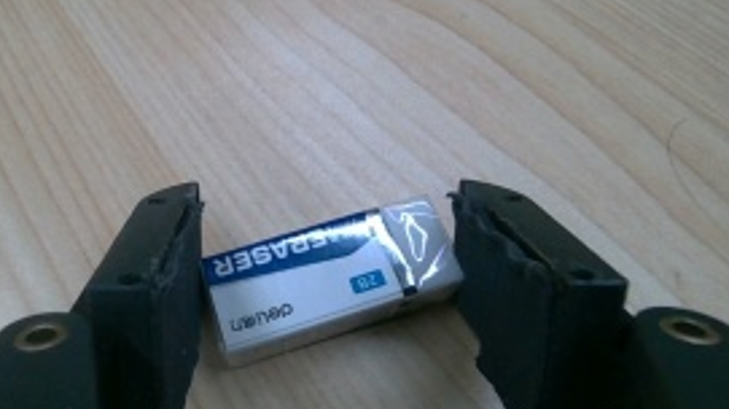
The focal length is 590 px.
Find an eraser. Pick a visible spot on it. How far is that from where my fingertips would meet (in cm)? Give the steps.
Where the fingertips would meet: at (327, 219), depth ≈ 11.2 cm
Eraser: at (324, 281), depth ≈ 8.4 cm
Forward = object depth − fingertip depth = 8.4 − 11.2 = -2.8 cm
Right of the fingertips ≈ -0.3 cm
Down from the fingertips ≈ 0.7 cm
Straight-line distance = √(forward² + right² + down²) = √((-2.8)² + (-0.3)² + 0.7²) = 2.9 cm
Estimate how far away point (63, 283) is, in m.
0.111
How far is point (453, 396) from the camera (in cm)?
10.1
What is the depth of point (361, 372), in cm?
10.3
